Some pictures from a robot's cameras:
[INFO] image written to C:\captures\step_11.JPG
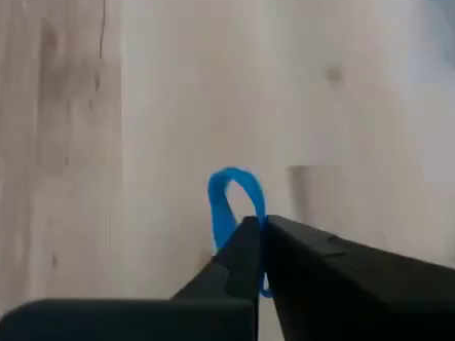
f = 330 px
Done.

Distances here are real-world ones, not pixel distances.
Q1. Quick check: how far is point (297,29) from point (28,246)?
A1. They're about 19.5 cm apart.

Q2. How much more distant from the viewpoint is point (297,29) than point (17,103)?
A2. By about 3.8 cm.

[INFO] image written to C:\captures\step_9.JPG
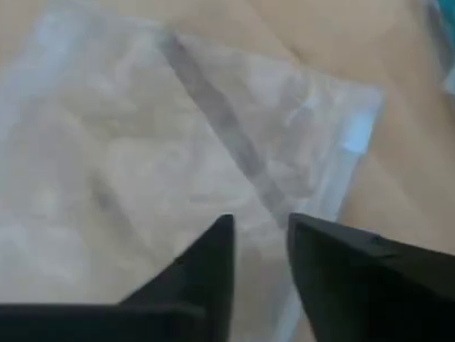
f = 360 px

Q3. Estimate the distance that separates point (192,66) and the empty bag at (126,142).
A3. The distance is about 4.3 cm.

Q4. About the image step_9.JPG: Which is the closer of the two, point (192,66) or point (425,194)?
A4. The closer one is point (425,194).

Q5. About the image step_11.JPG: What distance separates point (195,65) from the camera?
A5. About 19.3 cm.

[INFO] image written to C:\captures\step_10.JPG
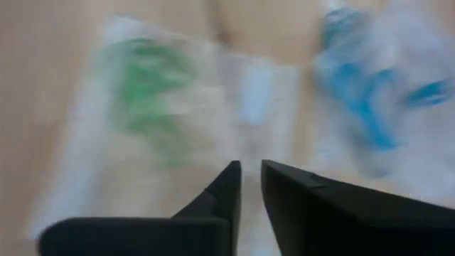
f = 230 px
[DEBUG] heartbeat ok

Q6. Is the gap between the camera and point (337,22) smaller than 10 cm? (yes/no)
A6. No

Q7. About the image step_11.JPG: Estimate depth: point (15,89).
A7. About 17.5 cm from the camera.

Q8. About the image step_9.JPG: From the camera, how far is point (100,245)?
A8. Roughly 14.0 cm from the viewpoint.

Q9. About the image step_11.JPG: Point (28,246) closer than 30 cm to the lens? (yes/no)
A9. Yes

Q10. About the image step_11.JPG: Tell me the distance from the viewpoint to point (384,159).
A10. It's roughly 19.6 cm from the lens.

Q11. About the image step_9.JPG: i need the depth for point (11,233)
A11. That's 14.5 cm.

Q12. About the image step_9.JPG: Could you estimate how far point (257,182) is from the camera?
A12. That's 14.0 cm.

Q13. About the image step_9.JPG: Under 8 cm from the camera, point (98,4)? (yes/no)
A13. No

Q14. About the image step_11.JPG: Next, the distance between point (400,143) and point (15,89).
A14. Best guess: 21.9 cm.

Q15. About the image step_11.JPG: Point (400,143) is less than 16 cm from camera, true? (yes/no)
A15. No

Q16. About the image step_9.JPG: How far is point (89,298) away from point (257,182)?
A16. About 7.6 cm.

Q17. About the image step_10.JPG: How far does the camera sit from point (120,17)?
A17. That's 18.0 cm.

